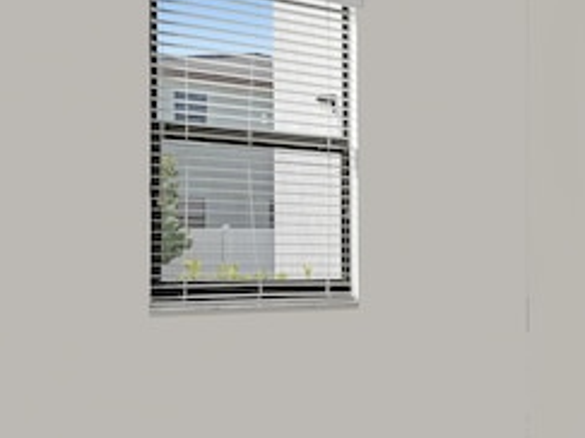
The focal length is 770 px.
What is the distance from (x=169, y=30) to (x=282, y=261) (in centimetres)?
102

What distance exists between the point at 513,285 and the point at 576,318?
0.38m

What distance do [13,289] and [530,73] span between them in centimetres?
255

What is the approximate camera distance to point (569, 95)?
3615 mm

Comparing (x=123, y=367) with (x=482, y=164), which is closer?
(x=123, y=367)

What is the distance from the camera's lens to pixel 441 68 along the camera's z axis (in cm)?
367

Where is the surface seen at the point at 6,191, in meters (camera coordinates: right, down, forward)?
(-0.94, -0.08, 2.90)

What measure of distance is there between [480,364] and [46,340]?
1932 millimetres

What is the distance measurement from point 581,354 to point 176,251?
190 centimetres

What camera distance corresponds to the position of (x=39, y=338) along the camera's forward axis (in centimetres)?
291

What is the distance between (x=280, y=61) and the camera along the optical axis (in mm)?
3431

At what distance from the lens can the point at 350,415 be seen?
3.39m

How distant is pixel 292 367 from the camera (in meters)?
3.30

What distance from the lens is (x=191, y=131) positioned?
3.23 m

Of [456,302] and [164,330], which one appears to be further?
[456,302]

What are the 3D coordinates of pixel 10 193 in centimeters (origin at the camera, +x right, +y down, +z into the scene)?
(-93, -8, 290)

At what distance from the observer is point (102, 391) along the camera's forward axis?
117 inches

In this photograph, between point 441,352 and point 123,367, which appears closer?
point 123,367

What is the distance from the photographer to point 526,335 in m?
3.75

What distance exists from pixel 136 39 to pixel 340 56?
0.89 metres

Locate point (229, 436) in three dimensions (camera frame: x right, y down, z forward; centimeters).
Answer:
(-24, 88, 316)
